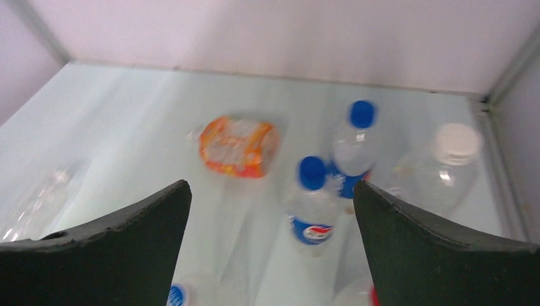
Q: What's the distance from my viewpoint to the surface at <456, 41>? Round it.
A: approx. 0.56 m
Q: distance camera the surface at <158, 133>
Round it.
A: approx. 0.63 m
Q: Distance of the surface at <189, 243> from the lens? Round it.
A: approx. 0.47 m
Q: If I drew a straight line from the surface at <34, 122> to the surface at <14, 84>, how long would it be? Round it.
A: approx. 0.15 m
Q: Estimate the distance from the camera to the surface at <287, 107>. Round it.
A: approx. 0.65 m
